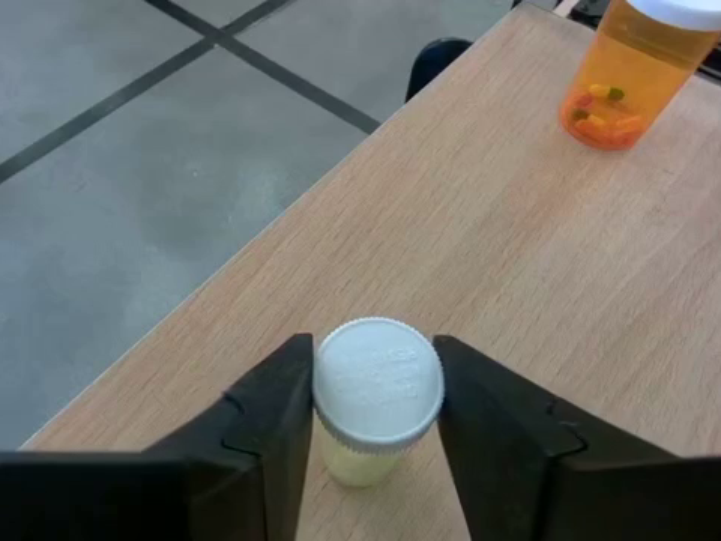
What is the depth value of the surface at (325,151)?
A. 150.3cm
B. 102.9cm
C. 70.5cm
A. 150.3cm
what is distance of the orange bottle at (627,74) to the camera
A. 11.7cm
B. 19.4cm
B. 19.4cm
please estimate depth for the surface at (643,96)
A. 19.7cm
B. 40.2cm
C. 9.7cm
A. 19.7cm
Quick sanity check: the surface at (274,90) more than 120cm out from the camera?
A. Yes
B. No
A. Yes
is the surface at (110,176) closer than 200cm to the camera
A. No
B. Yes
B. Yes
